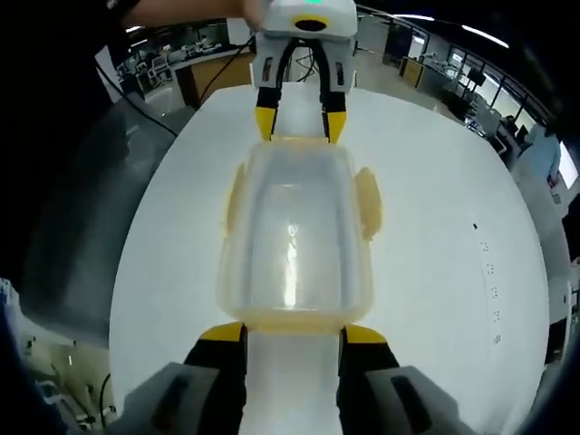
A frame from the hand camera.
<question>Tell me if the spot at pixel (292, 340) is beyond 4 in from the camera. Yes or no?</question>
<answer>yes</answer>
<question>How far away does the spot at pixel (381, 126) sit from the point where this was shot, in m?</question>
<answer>~0.341 m</answer>
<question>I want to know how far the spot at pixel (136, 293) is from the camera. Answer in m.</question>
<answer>~0.179 m</answer>
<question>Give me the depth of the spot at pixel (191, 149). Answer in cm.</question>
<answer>~29.7 cm</answer>
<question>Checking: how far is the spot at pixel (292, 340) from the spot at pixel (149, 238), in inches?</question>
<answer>~9.0 in</answer>
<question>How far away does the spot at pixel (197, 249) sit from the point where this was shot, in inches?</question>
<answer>~8.2 in</answer>
